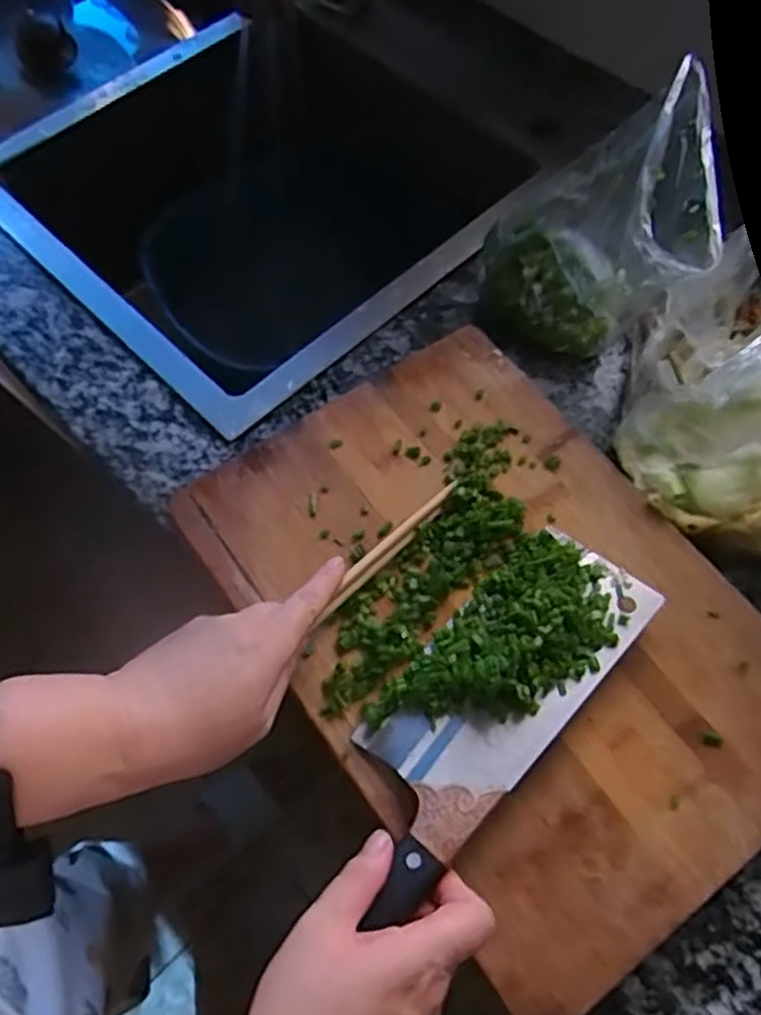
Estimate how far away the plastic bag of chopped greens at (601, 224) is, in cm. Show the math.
Opposite edges: (482, 313), (712, 115)
Actual size ≈ 20.8 cm
Size in the image = √((712 − 482)² + (313 − 115)²) = 303 px
Focal length ≈ 750 px
Distance from the camera = focal length × actual size ÷ size in the image = 750 × 20.8 ÷ 303 = 51.5 cm
